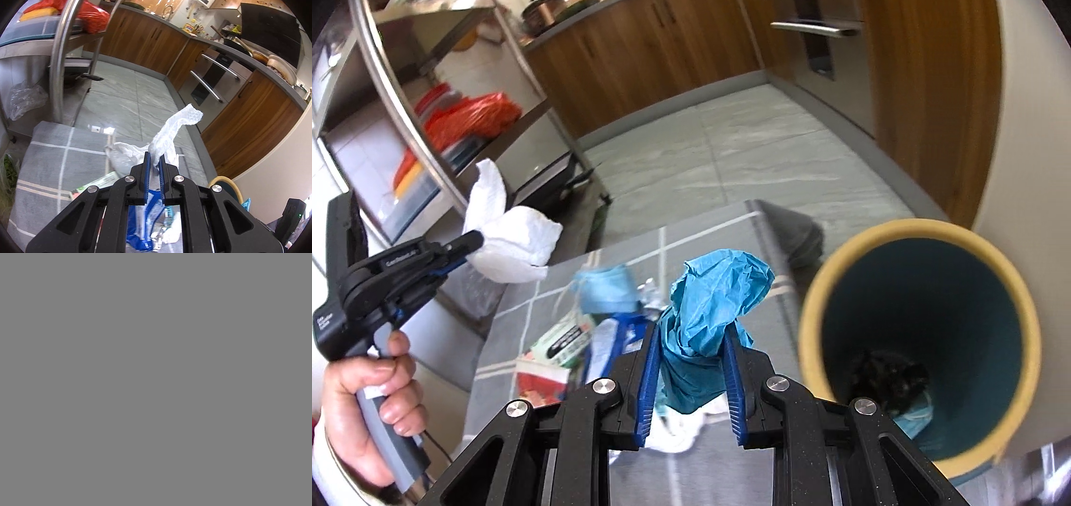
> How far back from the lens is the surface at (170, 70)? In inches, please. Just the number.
59.1
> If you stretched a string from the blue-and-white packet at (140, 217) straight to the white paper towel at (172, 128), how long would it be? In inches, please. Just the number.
8.1
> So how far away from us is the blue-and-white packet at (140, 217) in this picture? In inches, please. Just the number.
7.9
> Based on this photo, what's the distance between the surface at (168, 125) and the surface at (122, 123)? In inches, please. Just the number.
25.1
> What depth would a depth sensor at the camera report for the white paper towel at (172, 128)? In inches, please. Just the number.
5.4
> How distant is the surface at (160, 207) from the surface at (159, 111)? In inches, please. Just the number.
34.6
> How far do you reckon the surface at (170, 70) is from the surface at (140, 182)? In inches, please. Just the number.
65.2
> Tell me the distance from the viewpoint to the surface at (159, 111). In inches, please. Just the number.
41.0
